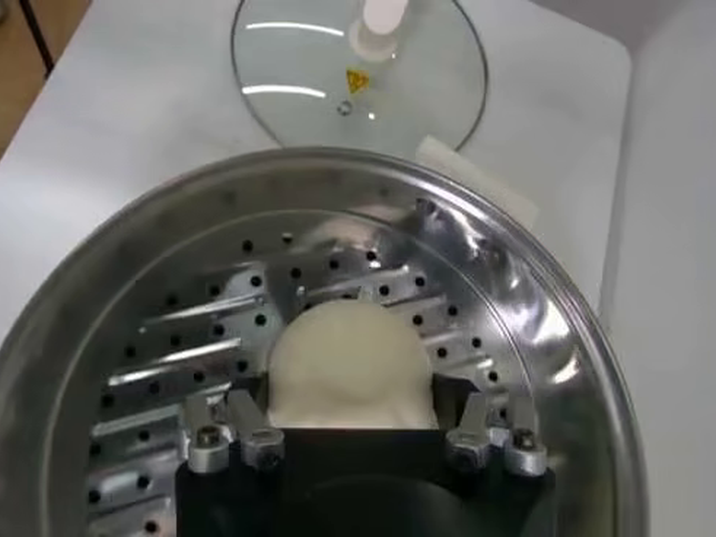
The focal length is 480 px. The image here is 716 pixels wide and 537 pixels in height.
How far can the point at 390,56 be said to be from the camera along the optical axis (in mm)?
500

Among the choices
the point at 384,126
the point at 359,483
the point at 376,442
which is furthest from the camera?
the point at 384,126

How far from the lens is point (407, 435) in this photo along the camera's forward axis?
0.160 meters

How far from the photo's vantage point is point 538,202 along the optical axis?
528 mm

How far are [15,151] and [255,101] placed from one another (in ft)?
0.736

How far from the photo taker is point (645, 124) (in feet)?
1.808

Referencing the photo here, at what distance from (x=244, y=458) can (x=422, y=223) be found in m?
0.177

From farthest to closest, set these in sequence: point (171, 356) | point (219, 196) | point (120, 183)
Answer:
1. point (120, 183)
2. point (171, 356)
3. point (219, 196)

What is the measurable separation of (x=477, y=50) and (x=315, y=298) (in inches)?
16.40

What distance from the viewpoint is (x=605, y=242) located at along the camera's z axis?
53.1 centimetres

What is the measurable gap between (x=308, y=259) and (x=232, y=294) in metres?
0.050

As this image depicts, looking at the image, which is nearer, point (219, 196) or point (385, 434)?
point (385, 434)

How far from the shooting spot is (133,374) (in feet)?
0.836

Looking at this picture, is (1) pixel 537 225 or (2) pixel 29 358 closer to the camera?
(2) pixel 29 358

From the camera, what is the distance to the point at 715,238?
40.9cm

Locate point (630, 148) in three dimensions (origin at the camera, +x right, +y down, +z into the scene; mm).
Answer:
(306, -135, 564)

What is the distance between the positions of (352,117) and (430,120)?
0.086 metres

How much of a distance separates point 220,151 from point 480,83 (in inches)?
11.74

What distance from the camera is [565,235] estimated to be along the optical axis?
0.523m

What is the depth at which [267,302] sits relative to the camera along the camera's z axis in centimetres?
28.1

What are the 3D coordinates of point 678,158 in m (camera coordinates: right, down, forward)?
(0.304, -0.104, 0.478)

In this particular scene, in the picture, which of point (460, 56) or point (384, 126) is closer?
point (384, 126)

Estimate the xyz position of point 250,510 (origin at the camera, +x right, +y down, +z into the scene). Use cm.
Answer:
(-2.9, 6.5, 12.7)
